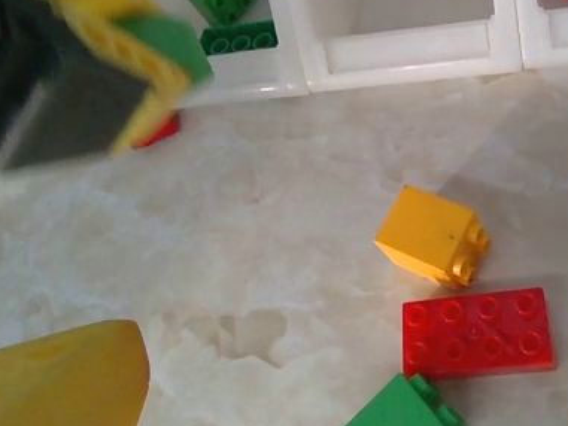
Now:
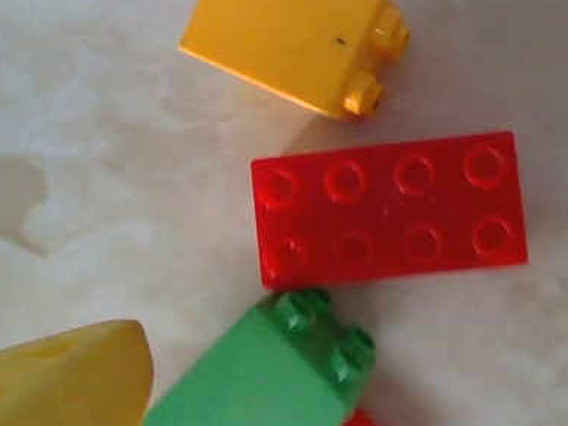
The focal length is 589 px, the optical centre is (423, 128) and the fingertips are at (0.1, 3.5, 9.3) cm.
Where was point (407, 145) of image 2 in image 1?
[485, 294]
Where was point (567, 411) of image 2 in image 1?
out of view
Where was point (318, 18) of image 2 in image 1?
[441, 226]
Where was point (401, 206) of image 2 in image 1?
[481, 325]
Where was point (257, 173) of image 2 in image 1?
[405, 308]
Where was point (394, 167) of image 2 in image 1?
[477, 304]
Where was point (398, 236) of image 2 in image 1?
[478, 341]
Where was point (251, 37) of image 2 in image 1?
[407, 235]
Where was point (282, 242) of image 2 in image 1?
[416, 344]
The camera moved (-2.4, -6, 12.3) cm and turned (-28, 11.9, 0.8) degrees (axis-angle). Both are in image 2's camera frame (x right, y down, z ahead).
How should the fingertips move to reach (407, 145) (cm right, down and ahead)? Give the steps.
Match in image 1: (485, 294)
Lens distortion: small
Corrected for the turn = (485, 294) rotated by (28, -11.9, -0.8) degrees = (360, -1)
Parallax in y = -1 - 145 = -146 px
Pixels from centre = -1 - 128 = -129 px
Depth = (focal length * move down - pixels from centre * move ahead) / parallax = (589 * (-6) - (-129) * 12.3) / (-146) = (-3534 - (-1586.7)) / (-146) = -1947.3 / (-146) = 13.3 cm
Right of the camera = (x - centre x) * depth / focal length = (407 - 423) * 13.3 / 589 = -0.4 cm
Down from the camera = (y - centre y) * depth / focal length = (145 - 128) * 13.3 / 589 = 0.4 cm
From the fingertips = (right, down, depth) - fingertips = (-0.4, 0.4, 13.3) - (0.1, 3.5, 9.3) = (-0.5, -3.1, 4.0) cm
Is that point where the fingertips would close? no
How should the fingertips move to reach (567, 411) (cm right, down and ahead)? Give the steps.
Match in image 1: out of view, so can't triangulate
Estimated depth ≈ 15.1 cm
Right of the camera = (x - centre x) * depth / focal length = (567 - 423) * 15.1 / 589 = 3.7 cm
Down from the camera = (y - centre y) * depth / focal length = (411 - 128) * 15.1 / 589 = 7.3 cm
From the fingertips = (right, down, depth) - fingertips = (3.7, 7.3, 15.1) - (0.1, 3.5, 9.3) = (3.6, 3.8, 5.8) cm
Is that point where the fingertips would close? no
